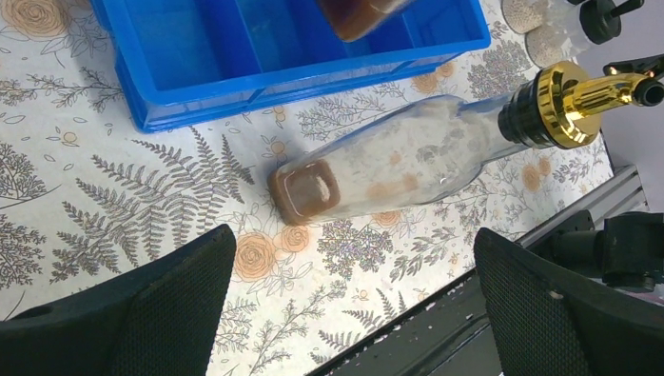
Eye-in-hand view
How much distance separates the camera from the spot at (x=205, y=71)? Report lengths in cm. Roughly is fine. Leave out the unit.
35
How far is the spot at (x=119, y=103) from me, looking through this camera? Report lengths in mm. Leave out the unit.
319
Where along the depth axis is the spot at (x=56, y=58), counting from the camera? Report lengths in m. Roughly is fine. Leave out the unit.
0.30
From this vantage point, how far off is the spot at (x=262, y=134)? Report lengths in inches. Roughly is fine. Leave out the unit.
15
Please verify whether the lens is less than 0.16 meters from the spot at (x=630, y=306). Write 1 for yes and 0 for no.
1
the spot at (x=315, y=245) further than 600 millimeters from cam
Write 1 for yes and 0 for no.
0
